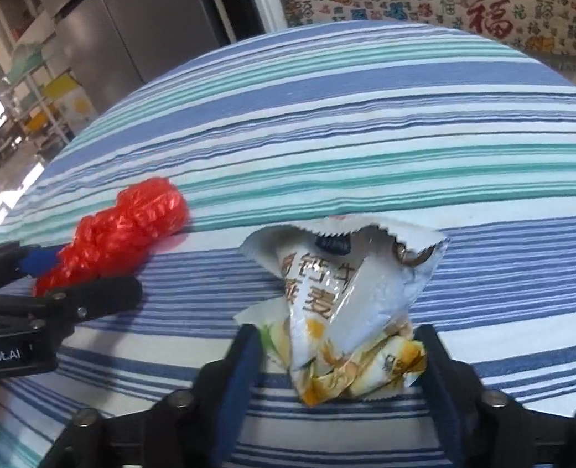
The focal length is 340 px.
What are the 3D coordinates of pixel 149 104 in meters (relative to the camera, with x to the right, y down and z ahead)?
(-0.191, -0.173, 0.410)

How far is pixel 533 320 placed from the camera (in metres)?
0.108

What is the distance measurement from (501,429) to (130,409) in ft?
0.509

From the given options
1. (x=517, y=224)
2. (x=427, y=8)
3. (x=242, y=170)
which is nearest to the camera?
(x=517, y=224)

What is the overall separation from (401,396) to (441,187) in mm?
112

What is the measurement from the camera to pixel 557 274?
0.378 feet

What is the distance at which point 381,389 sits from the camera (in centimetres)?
9.8

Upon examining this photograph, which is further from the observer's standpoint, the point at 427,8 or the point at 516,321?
the point at 427,8

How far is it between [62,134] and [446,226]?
2240 mm

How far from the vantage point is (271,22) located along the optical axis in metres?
0.819

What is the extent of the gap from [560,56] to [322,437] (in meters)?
0.999

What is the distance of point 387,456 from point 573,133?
9.07 inches

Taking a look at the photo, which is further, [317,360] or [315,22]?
[315,22]

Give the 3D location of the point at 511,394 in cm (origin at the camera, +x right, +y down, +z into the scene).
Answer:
(8.0, 5.9, 9.4)

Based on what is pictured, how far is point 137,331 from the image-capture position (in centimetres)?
16.7

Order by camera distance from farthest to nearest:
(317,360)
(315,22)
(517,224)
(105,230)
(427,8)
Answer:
(315,22)
(427,8)
(105,230)
(517,224)
(317,360)

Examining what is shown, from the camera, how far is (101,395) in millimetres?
147

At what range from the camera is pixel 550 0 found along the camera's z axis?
48.0 cm

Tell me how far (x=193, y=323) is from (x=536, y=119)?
0.836 feet

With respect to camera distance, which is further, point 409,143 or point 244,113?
point 244,113

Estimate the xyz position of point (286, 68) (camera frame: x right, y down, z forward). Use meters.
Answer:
(-0.006, -0.179, 0.341)

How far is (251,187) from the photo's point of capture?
21.4cm

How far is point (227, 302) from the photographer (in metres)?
0.162
